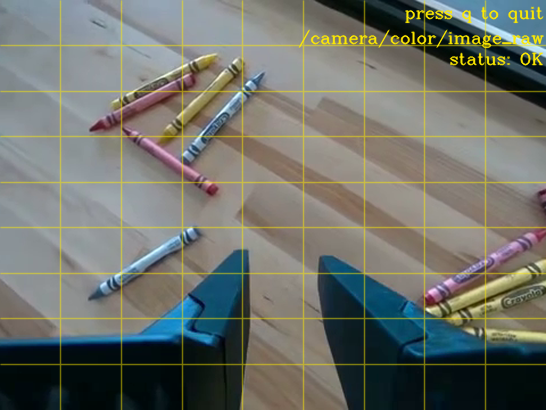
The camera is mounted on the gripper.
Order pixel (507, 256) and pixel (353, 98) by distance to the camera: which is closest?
pixel (507, 256)
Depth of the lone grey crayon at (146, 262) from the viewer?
25.6 centimetres
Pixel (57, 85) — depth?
30.0 centimetres
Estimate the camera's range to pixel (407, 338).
6.2 centimetres
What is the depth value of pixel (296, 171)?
26.9 centimetres
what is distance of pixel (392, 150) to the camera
26.8 centimetres
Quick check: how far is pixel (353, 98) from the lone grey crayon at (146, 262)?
19.3 centimetres
